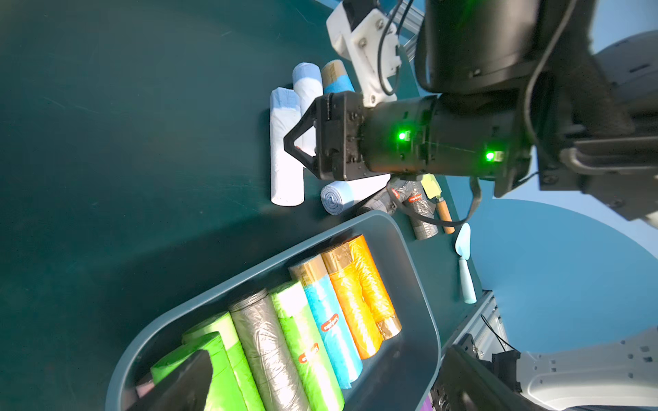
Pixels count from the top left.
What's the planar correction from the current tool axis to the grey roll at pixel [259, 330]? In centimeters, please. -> Left: 6.3 cm; down: 9.9 cm.
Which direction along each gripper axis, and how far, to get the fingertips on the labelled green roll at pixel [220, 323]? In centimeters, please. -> Left: 9.5 cm; down: 8.5 cm; forward: 8.7 cm.
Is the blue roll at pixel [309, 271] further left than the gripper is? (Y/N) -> Y.
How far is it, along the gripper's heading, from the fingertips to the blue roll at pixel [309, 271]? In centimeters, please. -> About 15.7 cm.
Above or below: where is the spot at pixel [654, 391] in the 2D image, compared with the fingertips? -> Below.
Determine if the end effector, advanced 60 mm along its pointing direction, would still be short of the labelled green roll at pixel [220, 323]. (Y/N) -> Y.
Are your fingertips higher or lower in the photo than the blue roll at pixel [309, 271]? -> Lower.
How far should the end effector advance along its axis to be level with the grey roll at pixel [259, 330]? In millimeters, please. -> About 92 mm.
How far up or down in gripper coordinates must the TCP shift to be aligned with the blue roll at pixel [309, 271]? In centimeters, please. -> Down: 8.5 cm.
